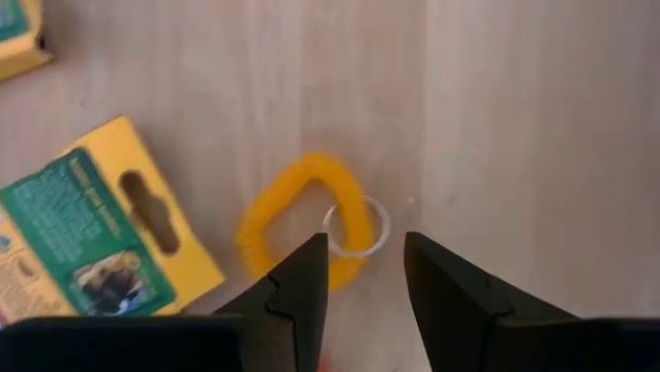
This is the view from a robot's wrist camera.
need distance the yellow-orange crayon box at x=101, y=244 to the counter at x=520, y=113
[inches] 6.5 inches.
need distance the spot at x=122, y=162 to the spot at x=526, y=269
[inches] 6.3 inches.
need distance the spot at x=563, y=265 to the spot at x=328, y=97
[inches] 4.6 inches.
need distance the spot at x=51, y=171 to the spot at x=330, y=175
[inches] 3.8 inches.
